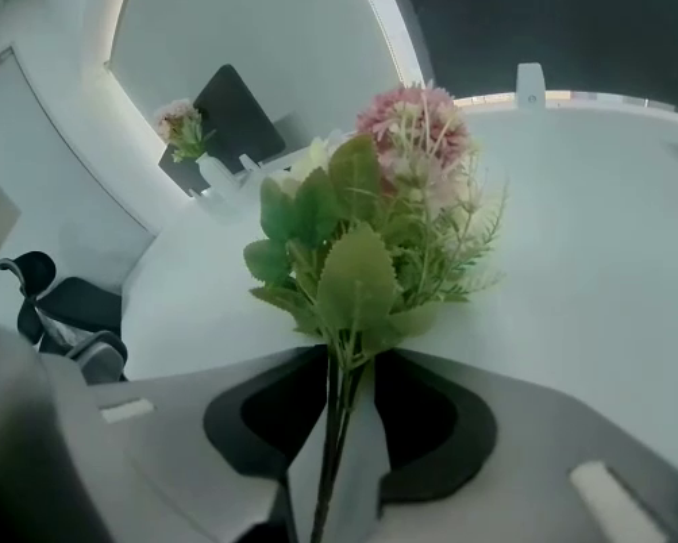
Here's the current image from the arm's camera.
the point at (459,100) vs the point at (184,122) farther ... point at (184,122)
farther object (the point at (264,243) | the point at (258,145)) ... point at (258,145)
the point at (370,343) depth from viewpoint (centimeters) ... 10
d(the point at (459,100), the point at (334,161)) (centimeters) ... 28
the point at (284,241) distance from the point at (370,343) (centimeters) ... 7
